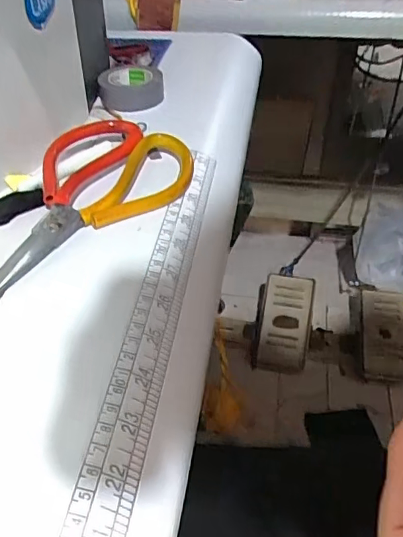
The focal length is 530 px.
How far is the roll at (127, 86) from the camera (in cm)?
47.4
